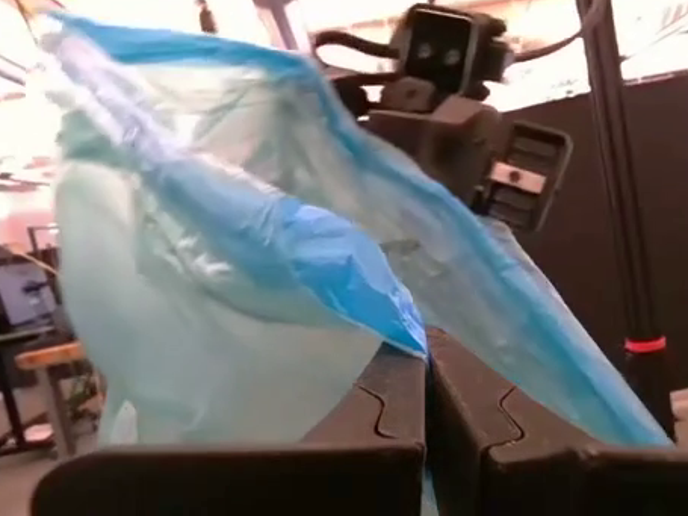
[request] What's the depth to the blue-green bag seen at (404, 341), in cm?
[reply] That's 9.4 cm.
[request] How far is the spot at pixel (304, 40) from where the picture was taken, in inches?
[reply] Depth: 107.1 in.
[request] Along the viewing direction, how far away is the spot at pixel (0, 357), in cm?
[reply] Somewhere near 383.4 cm.
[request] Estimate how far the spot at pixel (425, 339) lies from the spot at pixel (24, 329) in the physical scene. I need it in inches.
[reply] About 172.9 in.
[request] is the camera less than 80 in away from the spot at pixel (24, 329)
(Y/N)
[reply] N
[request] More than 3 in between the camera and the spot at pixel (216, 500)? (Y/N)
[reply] N
